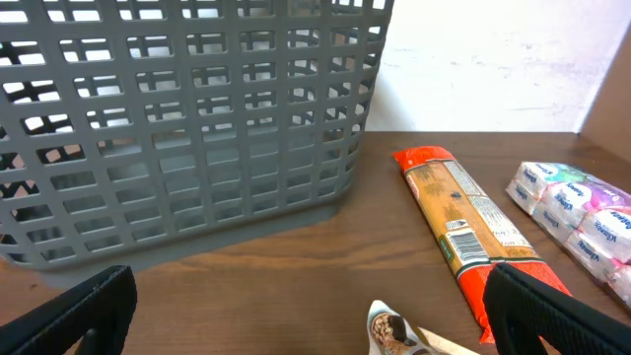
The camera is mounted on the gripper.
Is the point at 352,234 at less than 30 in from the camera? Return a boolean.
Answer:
True
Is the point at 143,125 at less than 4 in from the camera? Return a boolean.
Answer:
False
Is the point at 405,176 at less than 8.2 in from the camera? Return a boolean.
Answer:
False
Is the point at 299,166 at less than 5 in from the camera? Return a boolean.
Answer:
False
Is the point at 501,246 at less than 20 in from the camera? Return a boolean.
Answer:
True
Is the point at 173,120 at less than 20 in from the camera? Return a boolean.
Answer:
True
